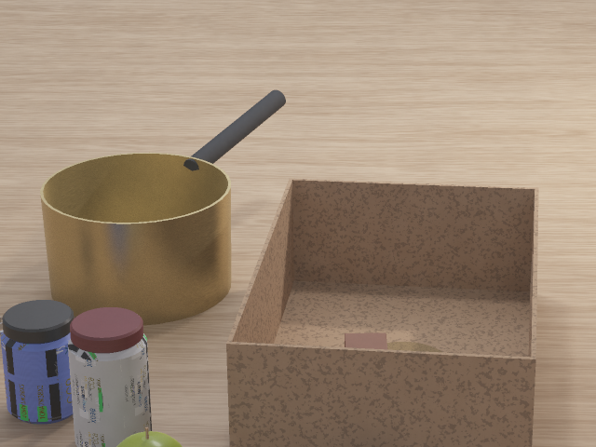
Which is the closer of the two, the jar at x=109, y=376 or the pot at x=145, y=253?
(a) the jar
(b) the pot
(a) the jar
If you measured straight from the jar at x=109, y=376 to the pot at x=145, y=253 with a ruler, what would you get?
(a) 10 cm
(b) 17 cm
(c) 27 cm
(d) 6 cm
(c) 27 cm
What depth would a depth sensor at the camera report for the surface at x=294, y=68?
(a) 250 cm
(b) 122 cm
(a) 250 cm
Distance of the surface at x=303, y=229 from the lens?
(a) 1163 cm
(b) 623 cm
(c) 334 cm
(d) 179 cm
(d) 179 cm
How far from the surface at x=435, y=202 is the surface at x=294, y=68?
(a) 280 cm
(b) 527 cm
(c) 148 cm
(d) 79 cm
(d) 79 cm
